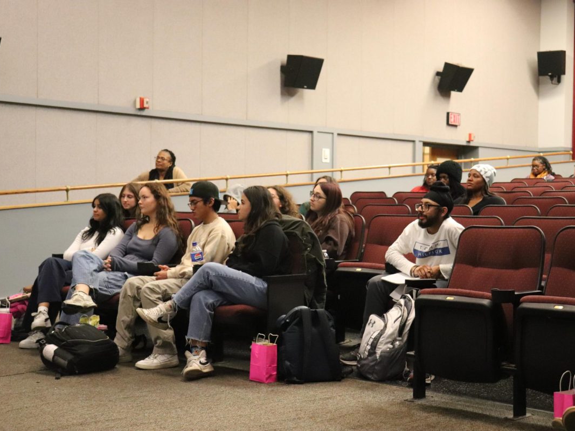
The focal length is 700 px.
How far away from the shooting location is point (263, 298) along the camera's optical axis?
369 cm

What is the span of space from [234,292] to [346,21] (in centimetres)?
843

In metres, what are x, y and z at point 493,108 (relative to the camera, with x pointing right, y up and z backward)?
(4.18, 2.18, -14.17)

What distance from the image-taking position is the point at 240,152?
9.79 metres

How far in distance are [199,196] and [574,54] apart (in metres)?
13.4

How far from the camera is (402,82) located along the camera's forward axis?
40.2ft

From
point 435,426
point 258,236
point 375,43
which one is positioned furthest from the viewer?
point 375,43

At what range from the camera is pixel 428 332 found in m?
3.02

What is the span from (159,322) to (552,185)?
5832 millimetres

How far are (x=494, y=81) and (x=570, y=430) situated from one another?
42.1ft

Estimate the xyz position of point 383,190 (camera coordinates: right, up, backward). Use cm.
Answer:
(142, 37, -1026)

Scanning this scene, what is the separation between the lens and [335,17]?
36.4 feet

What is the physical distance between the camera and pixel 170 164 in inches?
287

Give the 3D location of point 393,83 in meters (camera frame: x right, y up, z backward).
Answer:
(1.83, 2.29, -12.11)

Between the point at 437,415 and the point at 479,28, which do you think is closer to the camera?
the point at 437,415

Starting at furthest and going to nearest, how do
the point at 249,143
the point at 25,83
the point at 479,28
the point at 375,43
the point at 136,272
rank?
the point at 479,28
the point at 375,43
the point at 249,143
the point at 25,83
the point at 136,272

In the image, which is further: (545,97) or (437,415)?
(545,97)

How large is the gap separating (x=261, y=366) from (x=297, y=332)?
0.25 meters

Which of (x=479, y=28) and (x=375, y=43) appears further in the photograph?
(x=479, y=28)

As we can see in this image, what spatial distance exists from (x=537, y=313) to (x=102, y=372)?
2.28 meters

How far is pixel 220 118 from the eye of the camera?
9479 mm

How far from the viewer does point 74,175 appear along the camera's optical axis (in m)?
8.01

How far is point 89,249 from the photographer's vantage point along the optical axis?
478 centimetres
